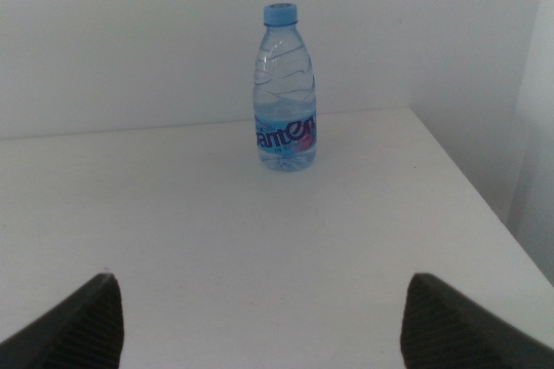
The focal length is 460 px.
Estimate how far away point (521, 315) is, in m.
0.30
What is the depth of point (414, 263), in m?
0.36
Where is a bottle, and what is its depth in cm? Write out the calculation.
Position in the image: (284, 81)
Opposite edges: (254, 88), (314, 86)
Span in the image = √((314 - 254)² + (88 - 86)²) = 60 px
True span ≈ 6.1 cm
Distance from the camera = focal length × true span / span in the image = 460 × 6.1 / 60 = 46.8 cm
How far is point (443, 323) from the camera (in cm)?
9.7
